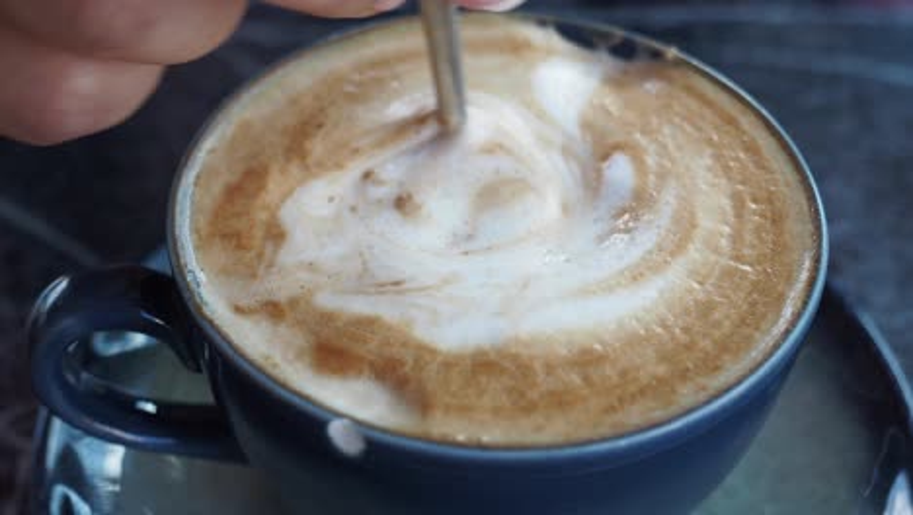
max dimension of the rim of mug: 89 millimeters
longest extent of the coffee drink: 97 millimeters
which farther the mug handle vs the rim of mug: The mug handle
